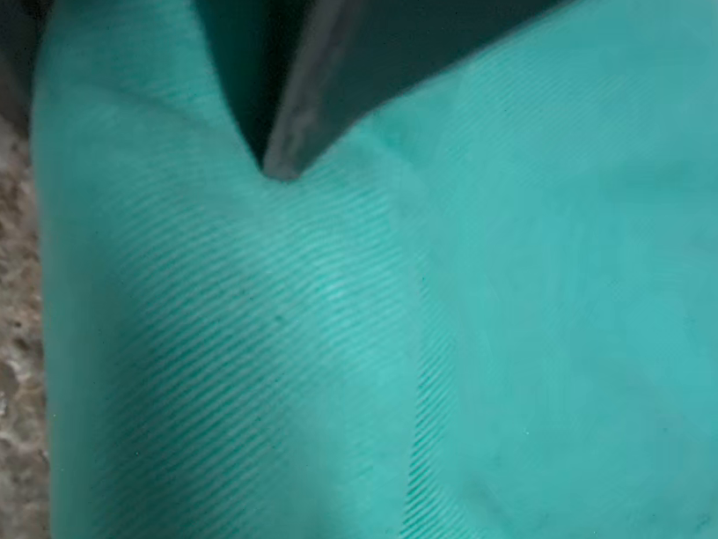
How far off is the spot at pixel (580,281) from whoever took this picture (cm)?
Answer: 18.7 cm
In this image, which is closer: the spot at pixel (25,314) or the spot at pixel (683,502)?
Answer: The spot at pixel (25,314)
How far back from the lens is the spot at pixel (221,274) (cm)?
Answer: 7.4 cm
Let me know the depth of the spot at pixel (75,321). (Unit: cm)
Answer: 7.2 cm
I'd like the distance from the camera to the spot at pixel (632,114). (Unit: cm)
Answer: 20.6 cm
